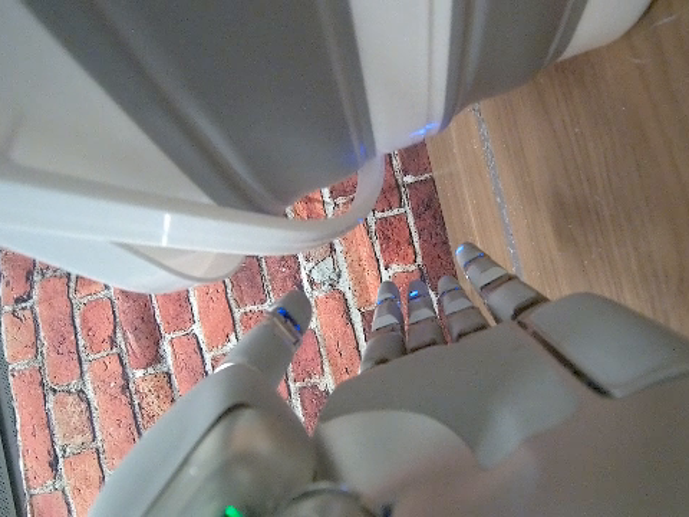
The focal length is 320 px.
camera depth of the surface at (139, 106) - 76 mm
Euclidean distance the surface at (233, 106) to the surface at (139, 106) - 19 mm
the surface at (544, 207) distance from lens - 207 mm
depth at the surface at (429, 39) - 87 mm
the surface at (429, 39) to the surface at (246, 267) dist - 543 mm
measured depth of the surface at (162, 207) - 74 mm
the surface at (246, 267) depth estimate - 589 mm
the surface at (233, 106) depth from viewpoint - 84 mm
